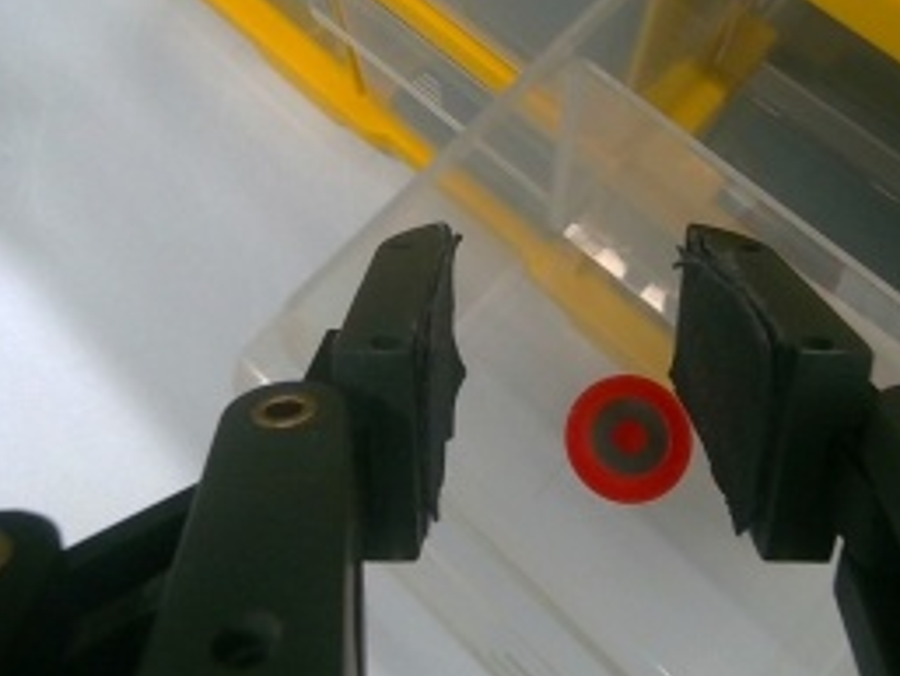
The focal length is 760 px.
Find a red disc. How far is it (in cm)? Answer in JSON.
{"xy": [628, 436], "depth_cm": 17.4}
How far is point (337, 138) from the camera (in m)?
0.347
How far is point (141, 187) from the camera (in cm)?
33.6
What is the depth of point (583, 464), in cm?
17.3
